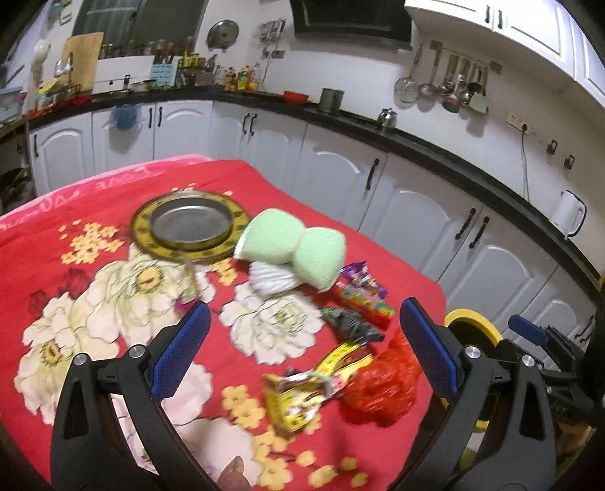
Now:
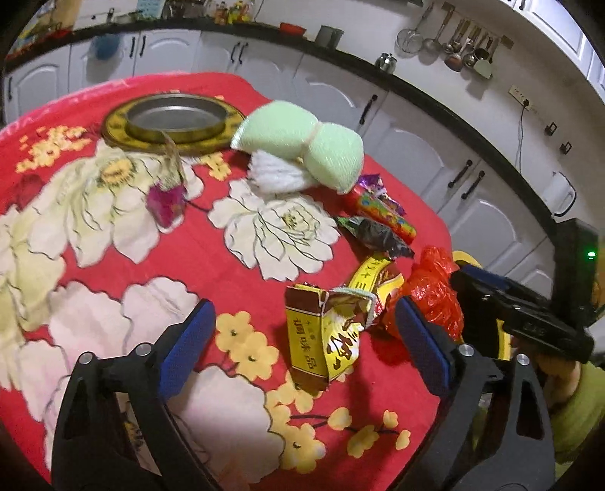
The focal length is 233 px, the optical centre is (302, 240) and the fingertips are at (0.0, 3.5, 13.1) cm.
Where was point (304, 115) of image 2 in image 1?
[292, 223]
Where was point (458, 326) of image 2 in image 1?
[405, 398]
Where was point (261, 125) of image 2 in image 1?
[257, 238]
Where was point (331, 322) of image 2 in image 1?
[293, 396]
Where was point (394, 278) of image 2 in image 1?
[358, 361]
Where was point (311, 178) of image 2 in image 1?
[300, 279]
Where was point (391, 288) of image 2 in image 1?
[354, 369]
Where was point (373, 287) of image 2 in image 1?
[333, 371]
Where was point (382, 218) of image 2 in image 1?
[361, 305]
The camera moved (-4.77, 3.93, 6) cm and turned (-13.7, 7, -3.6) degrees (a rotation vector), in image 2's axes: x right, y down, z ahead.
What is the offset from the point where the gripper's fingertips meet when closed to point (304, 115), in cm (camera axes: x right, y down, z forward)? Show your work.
Same point in image 1: (292, 223)
Lens distortion: too large to triangulate
Estimated depth: about 22.2 cm
Right of the camera: about 0.2 cm
Down from the camera: about -13.3 cm
Offset = (right, down, depth) - fingertips = (0.2, -13.3, 22.2) - (0.0, 3.5, 13.1) = (0.2, -16.8, 9.1) cm
Between the fingers? no
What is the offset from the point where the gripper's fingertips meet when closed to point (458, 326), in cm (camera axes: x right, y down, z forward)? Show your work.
Same point in image 1: (405, 398)
Lens distortion: too large to triangulate
Estimated depth: about 12.4 cm
Right of the camera: about 10.5 cm
Down from the camera: about 5.8 cm
Offset = (right, down, depth) - fingertips = (10.5, 5.8, 12.4) - (0.0, 3.5, 13.1) = (10.5, 2.3, -0.7) cm
Between the fingers? no
